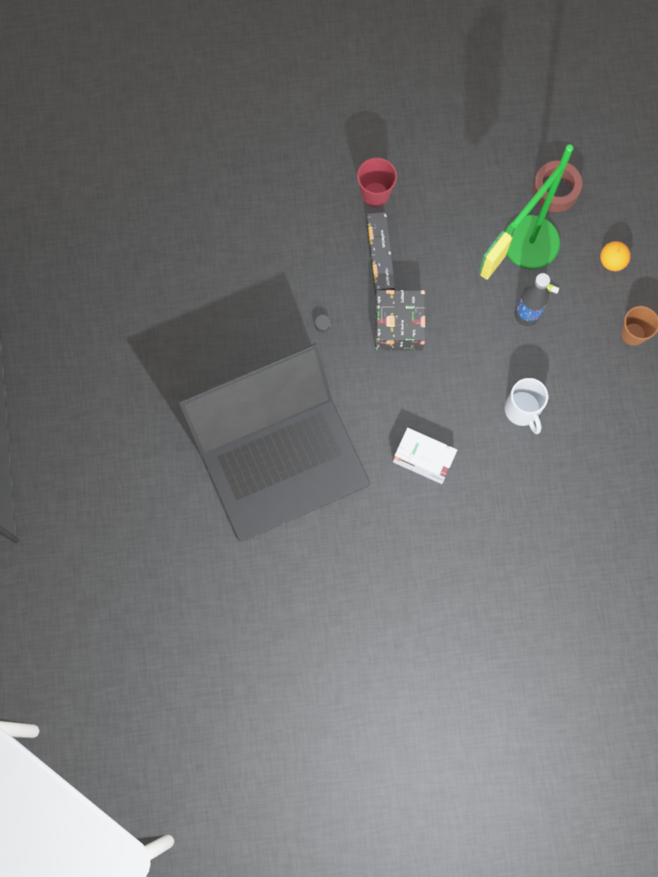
Prompt: How far does the mug near (526, 403) lie from the point of view of this shot?
Response: The mug near (526, 403) sits 3.06 meters from the camera.

Prompt: Let me know the depth of the laptop near (274, 443).
Response: From the viewpoint of this photo, the laptop near (274, 443) is 3.02 meters away.

Prompt: Guess how far the spot at pixel (373, 114) is from the lens.
Response: The spot at pixel (373, 114) is at a depth of 3.23 meters.

Prompt: Depth estimate for the bottle near (533, 301), please.
Response: The distance between the lens and the bottle near (533, 301) is 2.96 meters.

